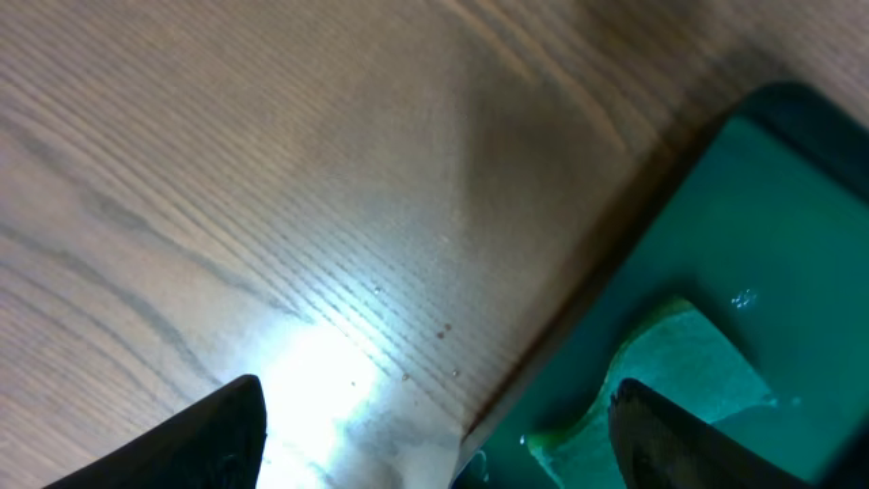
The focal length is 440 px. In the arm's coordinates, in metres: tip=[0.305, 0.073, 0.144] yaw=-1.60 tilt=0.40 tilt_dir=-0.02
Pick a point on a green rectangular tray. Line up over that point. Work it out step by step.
Green rectangular tray: pixel (752, 246)
Where the gripper would land: (437, 288)
Error right in the image ~ 0.174 m
Error up in the image ~ 0.026 m
Image right, in the arm's axes = (cos(yaw), sin(yaw)) = (cos(-1.60), sin(-1.60)) = (-0.029, -1.000)
Image up, in the arm's axes = (-sin(yaw), cos(yaw)) = (1.000, -0.029)
Move = error right * image right + error up * image up = 0.174 * (-0.029, -1.000) + 0.026 * (1.000, -0.029) = (0.021, -0.175) m
New position = tip + move = (0.305, 0.073) + (0.021, -0.175) = (0.326, -0.102) m
Distance to move = sqrt(0.021**2 + (-0.175)**2) = 0.176 m
Lined up already (within 0.02 m)? 0.176 >= 0.02, so no
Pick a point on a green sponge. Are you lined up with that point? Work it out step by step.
Green sponge: pixel (676, 353)
Where the gripper would land: (437, 288)
Error right in the image ~ 0.122 m
Error up in the image ~ -0.027 m
Image right, in the arm's axes = (cos(yaw), sin(yaw)) = (cos(-1.60), sin(-1.60)) = (-0.029, -1.000)
Image up, in the arm's axes = (-sin(yaw), cos(yaw)) = (1.000, -0.029)
Move = error right * image right + error up * image up = 0.122 * (-0.029, -1.000) + (-0.027) * (1.000, -0.029) = (-0.031, -0.121) m
New position = tip + move = (0.305, 0.073) + (-0.031, -0.121) = (0.274, -0.048) m
Distance to move = sqrt((-0.031)**2 + (-0.121)**2) = 0.125 m
Lined up (within 0.02 m)? 0.125 >= 0.02, so no
